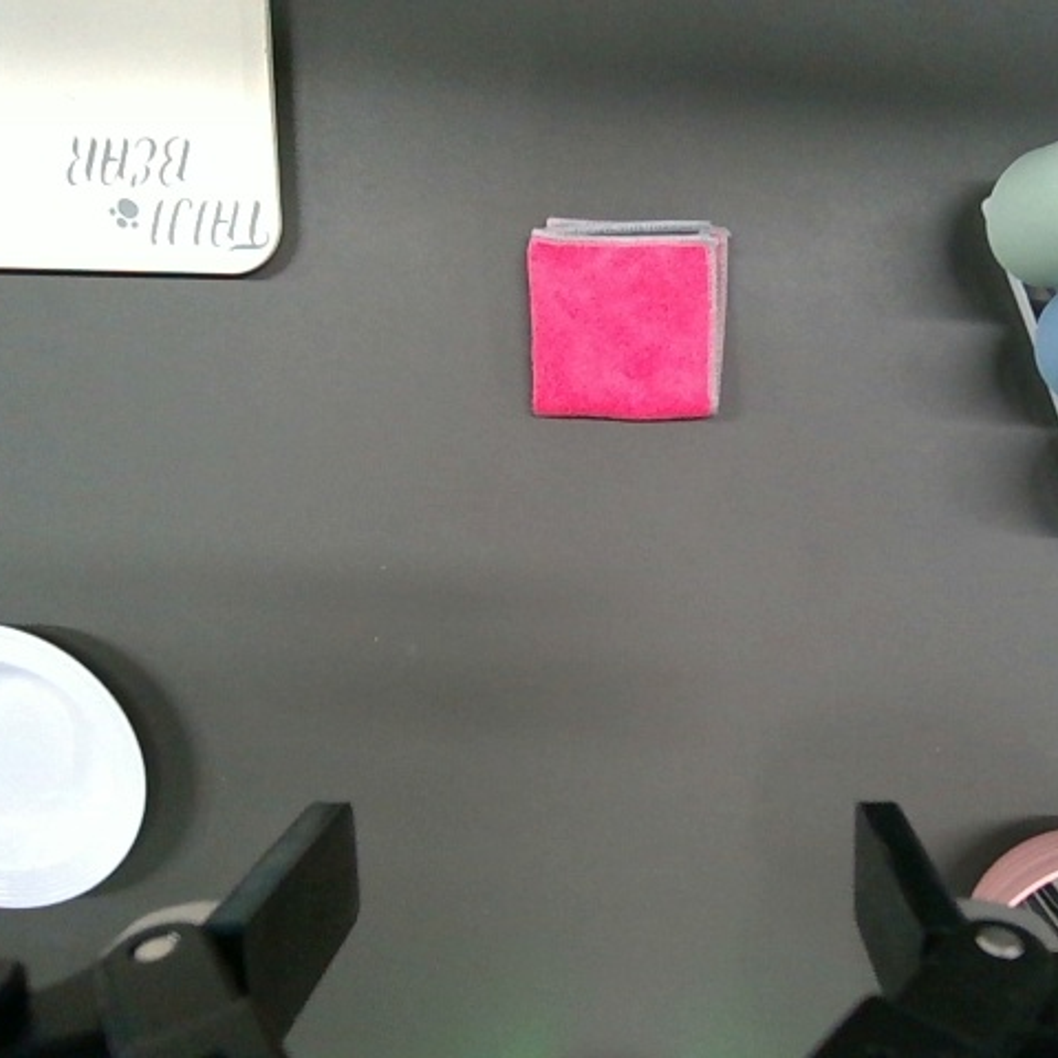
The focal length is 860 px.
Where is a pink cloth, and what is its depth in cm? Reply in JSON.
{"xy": [627, 296], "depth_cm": 54.0}
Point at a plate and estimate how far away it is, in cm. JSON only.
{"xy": [38, 761], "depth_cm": 63.2}
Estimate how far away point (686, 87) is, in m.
0.529
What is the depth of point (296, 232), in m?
0.558
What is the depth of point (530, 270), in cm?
53.7
